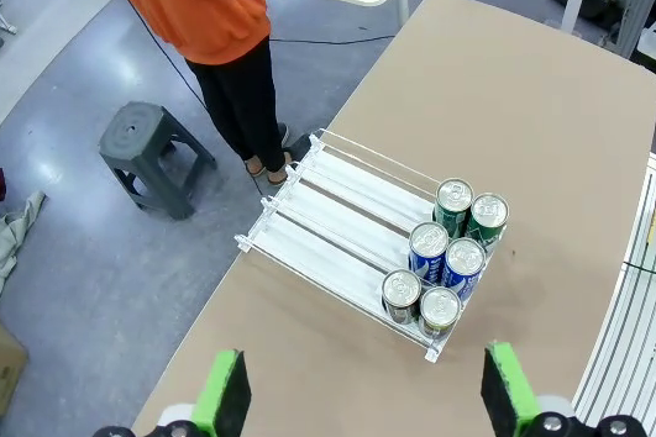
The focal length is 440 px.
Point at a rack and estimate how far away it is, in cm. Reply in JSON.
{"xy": [344, 214], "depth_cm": 75.4}
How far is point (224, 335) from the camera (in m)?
0.687
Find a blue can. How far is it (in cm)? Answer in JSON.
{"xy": [465, 263], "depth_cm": 55.8}
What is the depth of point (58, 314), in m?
1.668
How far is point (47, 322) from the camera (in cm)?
165.2
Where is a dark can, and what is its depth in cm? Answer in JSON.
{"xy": [454, 195], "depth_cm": 59.8}
